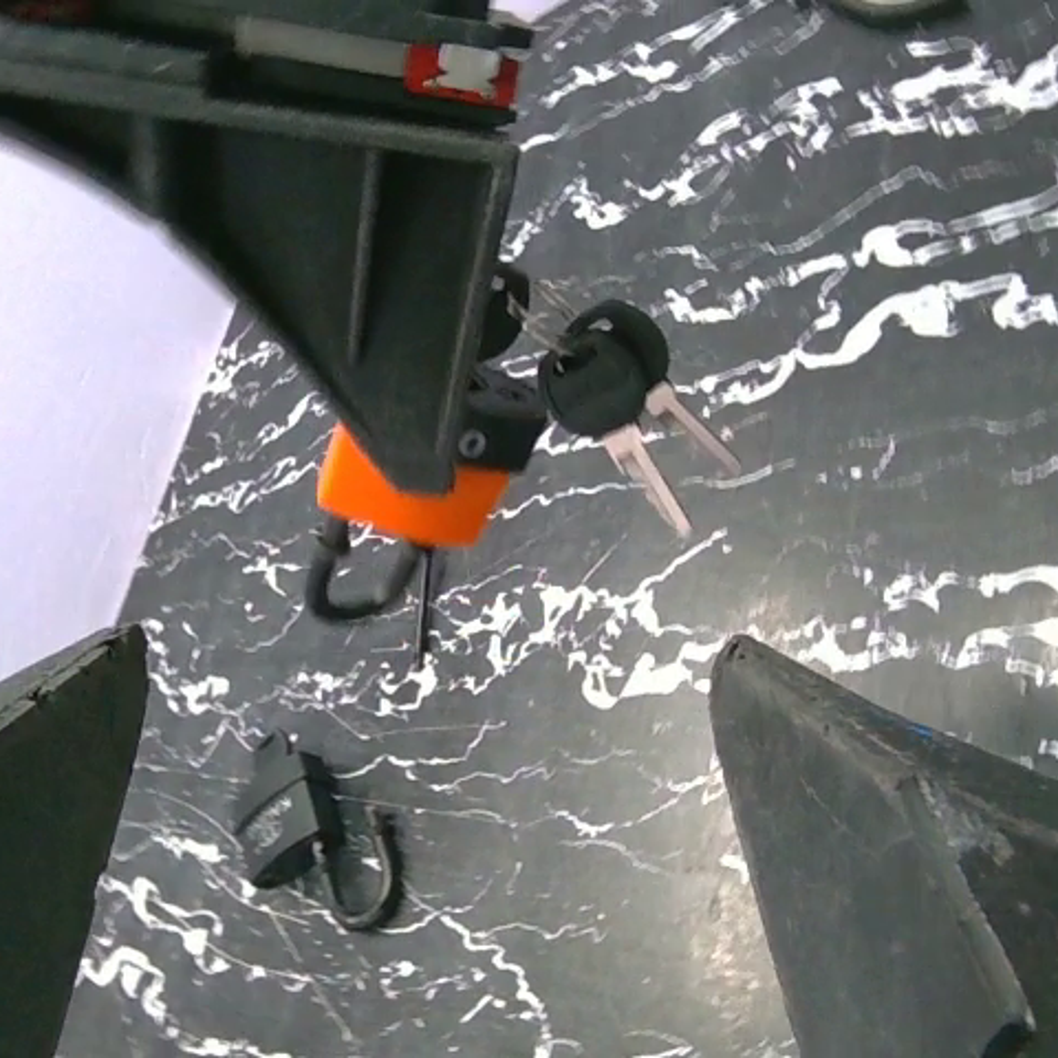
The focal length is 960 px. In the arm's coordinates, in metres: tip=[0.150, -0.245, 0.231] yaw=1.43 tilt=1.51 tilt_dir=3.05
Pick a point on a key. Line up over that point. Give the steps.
Key: at (602, 375)
Going straight down, the gripper lands at: (919, 913)
Error right in the picture ~ 0.017 m, after correcting for the viewing angle (in raw pixels, the point is left of the landing spot)
Error up in the picture ~ 0.078 m
Picture right, in the arm's axes = (cos(yaw), sin(yaw)) = (cos(1.43), sin(1.43)) = (0.140, 0.990)
Picture up, in the arm's axes = (-sin(yaw), cos(yaw)) = (-0.990, 0.140)
Move = error right * picture right + error up * picture up = 0.017 * (0.140, 0.990) + 0.078 * (-0.990, 0.140) = (-0.075, 0.028) m
Goal = tip + move = (0.150, -0.245) + (-0.075, 0.028) = (0.075, -0.217) m
Distance to move = sqrt((-0.075)**2 + 0.028**2) = 0.080 m
Lined up before moving (within 0.02 m)? 0.080 >= 0.02, so no
